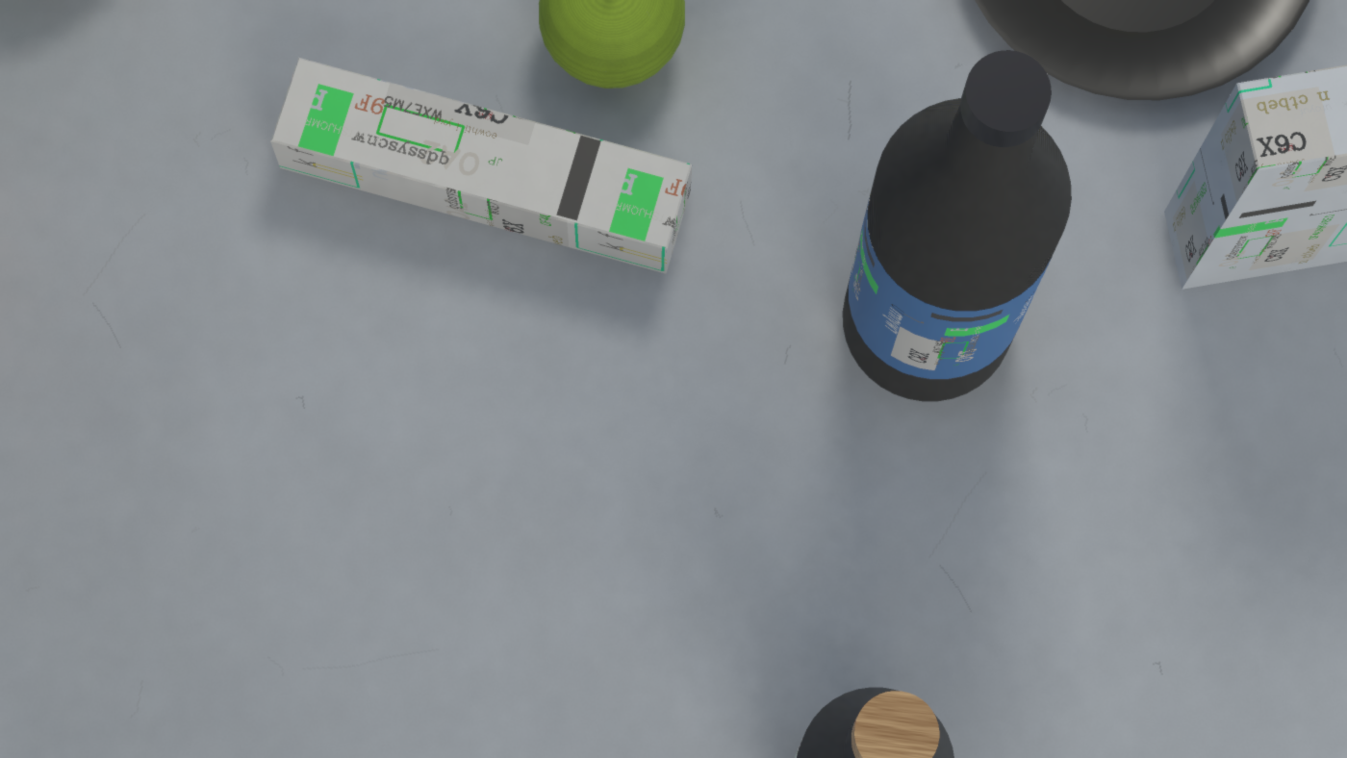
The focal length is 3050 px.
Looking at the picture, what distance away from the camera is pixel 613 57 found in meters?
1.329

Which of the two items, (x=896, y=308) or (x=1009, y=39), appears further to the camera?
(x=1009, y=39)

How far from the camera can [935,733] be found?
1076mm

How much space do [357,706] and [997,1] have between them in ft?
1.392

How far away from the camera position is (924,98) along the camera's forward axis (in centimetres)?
137.8

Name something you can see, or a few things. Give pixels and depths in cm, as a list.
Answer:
- bottle [957,234]: 114.1 cm

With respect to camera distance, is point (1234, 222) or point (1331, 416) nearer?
point (1234, 222)

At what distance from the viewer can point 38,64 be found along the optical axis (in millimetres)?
1377

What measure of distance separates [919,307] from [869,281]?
0.122 ft

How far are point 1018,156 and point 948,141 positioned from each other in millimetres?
33

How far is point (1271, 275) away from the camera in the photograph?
1.359 metres

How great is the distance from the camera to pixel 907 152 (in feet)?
3.778

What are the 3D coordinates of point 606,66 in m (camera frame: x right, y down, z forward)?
(-0.029, -0.136, 1.333)

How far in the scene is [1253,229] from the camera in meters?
1.277

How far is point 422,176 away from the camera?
4.347 ft

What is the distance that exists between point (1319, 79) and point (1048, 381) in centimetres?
20.8

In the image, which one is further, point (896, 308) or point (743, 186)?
point (743, 186)

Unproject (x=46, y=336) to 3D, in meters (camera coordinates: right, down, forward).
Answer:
(-0.276, -0.019, 1.346)
